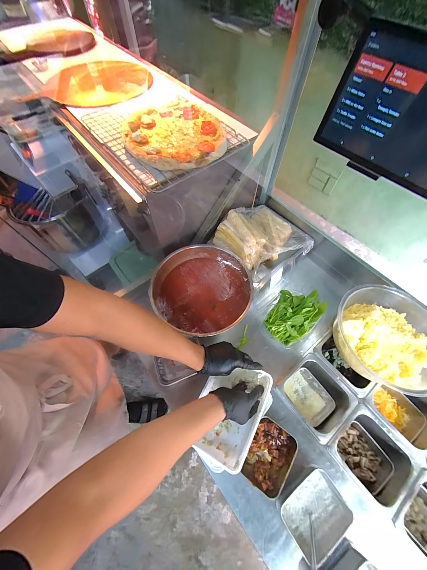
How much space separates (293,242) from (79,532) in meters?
0.844

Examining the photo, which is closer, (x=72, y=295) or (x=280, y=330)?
(x=72, y=295)

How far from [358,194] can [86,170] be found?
1814 mm

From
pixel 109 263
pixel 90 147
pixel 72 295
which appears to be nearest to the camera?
pixel 72 295

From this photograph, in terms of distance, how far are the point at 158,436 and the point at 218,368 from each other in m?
0.183

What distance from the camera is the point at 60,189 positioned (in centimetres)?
108.9

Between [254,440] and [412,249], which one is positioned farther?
[412,249]

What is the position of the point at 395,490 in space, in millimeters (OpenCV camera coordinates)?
(438, 493, 493)

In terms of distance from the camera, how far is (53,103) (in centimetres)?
71.0

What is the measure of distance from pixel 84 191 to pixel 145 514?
170.7 cm

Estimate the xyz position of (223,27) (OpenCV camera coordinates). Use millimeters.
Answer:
(68, -1714, 1366)

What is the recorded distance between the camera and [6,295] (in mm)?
258

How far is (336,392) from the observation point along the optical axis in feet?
1.977

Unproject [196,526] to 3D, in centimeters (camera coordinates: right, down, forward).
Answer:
(-8.6, 120.0, 101.9)

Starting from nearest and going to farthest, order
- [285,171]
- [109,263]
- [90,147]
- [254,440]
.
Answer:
[254,440]
[90,147]
[109,263]
[285,171]

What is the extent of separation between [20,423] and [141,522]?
3.902ft

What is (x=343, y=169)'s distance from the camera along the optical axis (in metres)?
1.455

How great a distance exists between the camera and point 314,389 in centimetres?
66.7

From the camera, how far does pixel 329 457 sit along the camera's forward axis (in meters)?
0.517

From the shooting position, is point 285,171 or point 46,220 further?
point 285,171

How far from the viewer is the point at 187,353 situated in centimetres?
47.0

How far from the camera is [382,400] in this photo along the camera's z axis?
2.074 ft

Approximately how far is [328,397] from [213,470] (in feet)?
1.243
